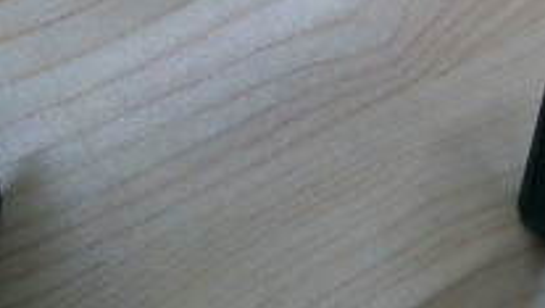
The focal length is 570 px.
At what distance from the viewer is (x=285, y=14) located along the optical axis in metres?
0.11

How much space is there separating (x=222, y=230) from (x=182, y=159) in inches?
0.57

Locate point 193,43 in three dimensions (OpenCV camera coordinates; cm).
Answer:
(-1.5, -2.1, 10.9)

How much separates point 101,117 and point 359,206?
0.05 metres

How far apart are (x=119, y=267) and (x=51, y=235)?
0.01 m

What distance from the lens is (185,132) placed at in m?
0.10

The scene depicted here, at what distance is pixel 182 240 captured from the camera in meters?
0.10

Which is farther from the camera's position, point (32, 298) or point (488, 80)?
point (488, 80)

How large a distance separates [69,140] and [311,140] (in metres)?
0.04

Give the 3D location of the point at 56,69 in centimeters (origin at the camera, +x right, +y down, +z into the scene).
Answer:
(-4.1, -1.6, 10.4)

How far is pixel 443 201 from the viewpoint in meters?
0.10

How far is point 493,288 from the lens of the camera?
100 mm

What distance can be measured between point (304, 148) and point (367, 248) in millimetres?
20

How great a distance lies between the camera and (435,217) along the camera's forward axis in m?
0.10

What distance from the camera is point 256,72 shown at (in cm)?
10.8

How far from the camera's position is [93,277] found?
0.09 metres

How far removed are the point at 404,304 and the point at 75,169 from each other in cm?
6.0

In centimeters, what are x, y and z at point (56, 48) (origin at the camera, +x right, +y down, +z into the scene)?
(-4.2, -2.0, 10.6)

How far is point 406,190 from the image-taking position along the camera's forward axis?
10.4cm
